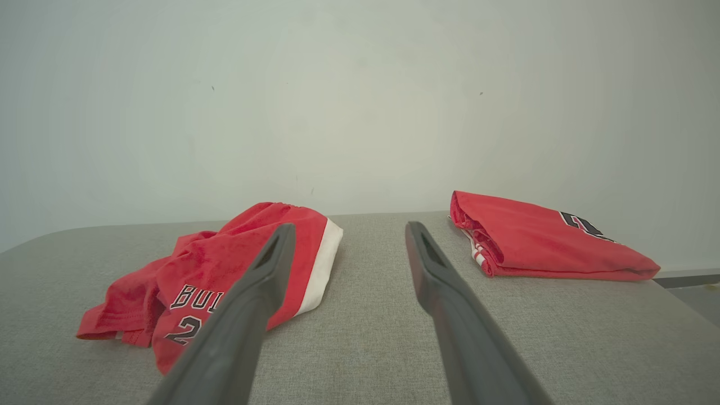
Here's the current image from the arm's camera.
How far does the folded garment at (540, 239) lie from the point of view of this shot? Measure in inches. I'd say 13.3 in.
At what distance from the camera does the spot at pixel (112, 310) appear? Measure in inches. Close to 9.6 in.
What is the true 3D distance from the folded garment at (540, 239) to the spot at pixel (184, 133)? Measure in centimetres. Roughly 73.6 cm.
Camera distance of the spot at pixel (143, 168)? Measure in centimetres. Maybe 66.3 cm.
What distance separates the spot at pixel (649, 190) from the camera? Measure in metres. Approximately 0.653 m.
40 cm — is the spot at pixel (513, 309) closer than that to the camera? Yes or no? yes
